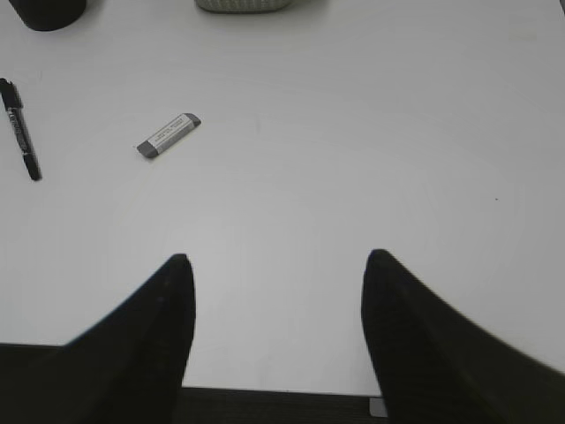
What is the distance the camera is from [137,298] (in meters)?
0.093

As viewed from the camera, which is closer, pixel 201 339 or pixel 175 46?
pixel 201 339

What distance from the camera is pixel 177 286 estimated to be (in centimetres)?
10.1

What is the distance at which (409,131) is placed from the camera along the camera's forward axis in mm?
408

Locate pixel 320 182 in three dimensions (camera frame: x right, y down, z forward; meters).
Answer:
(0.032, -0.012, 0.388)

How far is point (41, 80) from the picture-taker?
46.4 cm

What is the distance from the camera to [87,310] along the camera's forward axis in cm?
34.6

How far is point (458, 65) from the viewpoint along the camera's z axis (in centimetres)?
44.3

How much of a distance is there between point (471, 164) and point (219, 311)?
25.2 cm

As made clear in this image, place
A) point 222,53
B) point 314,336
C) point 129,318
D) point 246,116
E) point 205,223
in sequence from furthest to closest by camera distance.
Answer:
point 222,53 > point 246,116 > point 205,223 > point 314,336 > point 129,318

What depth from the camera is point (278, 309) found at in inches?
13.27

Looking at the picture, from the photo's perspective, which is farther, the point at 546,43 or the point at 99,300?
the point at 546,43

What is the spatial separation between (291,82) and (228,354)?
26.8 cm

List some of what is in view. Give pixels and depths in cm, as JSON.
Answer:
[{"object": "eraser", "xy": [168, 136], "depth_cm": 40.8}]

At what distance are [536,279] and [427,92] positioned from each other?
7.77 inches

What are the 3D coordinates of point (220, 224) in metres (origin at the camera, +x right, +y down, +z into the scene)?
(-0.055, 0.025, 0.373)

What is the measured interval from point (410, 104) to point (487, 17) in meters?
0.150

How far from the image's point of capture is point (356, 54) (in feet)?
1.500
